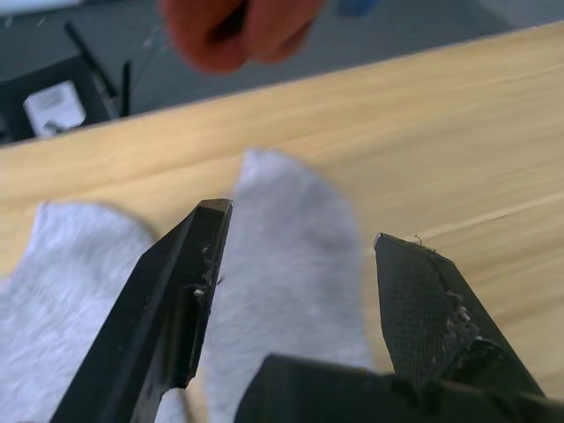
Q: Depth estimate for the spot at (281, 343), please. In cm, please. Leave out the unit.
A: 18.0
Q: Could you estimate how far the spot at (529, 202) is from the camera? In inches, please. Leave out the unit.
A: 7.9
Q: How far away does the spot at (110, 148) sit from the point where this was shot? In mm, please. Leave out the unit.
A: 214
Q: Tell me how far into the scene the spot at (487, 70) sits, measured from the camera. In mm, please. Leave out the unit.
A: 220
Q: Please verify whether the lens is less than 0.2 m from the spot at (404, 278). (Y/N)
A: Y
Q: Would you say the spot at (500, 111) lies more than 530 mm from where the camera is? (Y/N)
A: N
